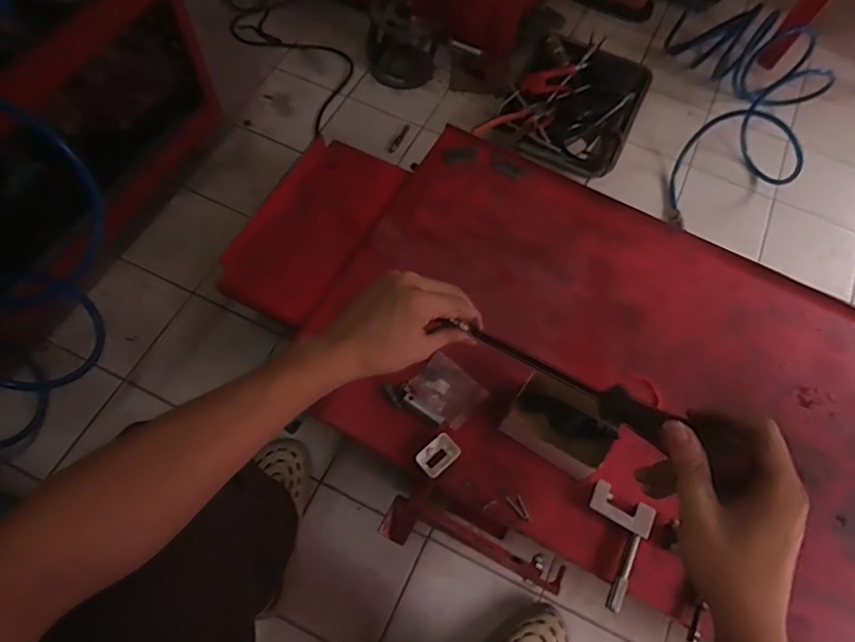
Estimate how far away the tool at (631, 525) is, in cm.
72.5
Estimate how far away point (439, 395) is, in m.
0.808
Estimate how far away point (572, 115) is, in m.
1.259
